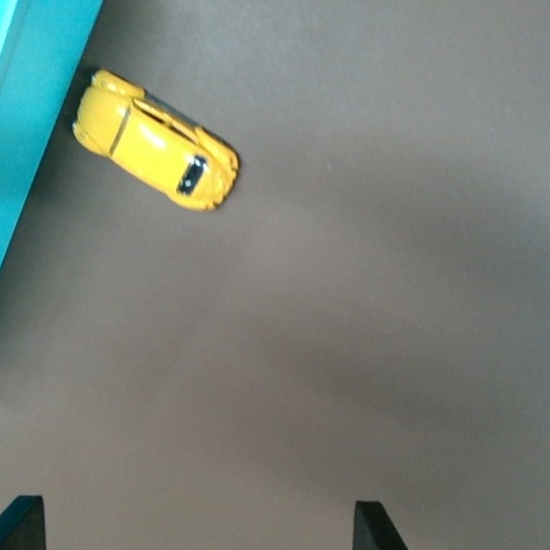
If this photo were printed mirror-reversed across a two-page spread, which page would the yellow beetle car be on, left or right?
Right
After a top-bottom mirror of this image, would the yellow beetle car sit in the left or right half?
Left
